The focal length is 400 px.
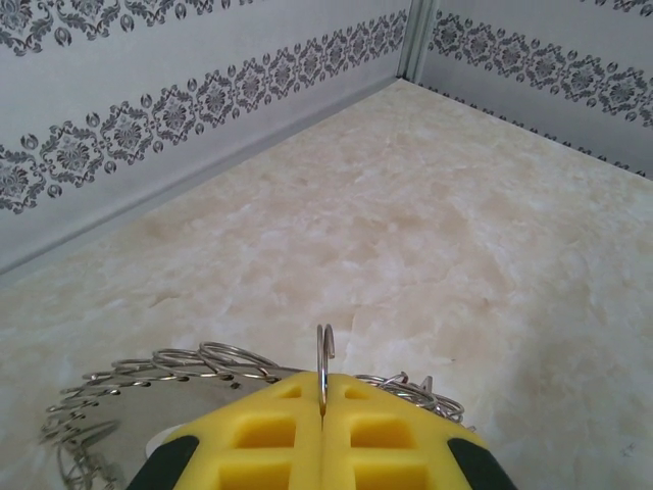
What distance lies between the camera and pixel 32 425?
0.288 m

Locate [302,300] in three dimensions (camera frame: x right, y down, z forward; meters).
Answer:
(-0.016, 0.050, 0.383)

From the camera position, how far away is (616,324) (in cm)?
39.0

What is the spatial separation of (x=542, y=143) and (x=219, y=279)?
0.539 metres

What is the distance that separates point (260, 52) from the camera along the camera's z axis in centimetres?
51.7

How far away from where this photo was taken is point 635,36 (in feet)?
1.863

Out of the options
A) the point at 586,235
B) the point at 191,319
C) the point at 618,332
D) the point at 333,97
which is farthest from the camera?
the point at 333,97

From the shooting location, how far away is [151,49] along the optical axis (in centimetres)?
40.6

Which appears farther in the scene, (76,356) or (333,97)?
(333,97)

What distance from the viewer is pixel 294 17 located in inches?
20.86

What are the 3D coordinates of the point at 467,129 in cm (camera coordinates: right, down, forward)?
(23.7, -19.0, 63.8)

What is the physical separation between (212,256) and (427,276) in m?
0.222

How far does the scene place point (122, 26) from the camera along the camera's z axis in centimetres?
37.5

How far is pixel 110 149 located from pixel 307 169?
23.2cm

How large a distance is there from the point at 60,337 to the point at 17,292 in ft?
0.238

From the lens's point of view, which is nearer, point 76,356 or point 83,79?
point 76,356

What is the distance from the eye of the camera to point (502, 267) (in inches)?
16.99

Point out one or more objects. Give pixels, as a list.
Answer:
- keyring [205,359]
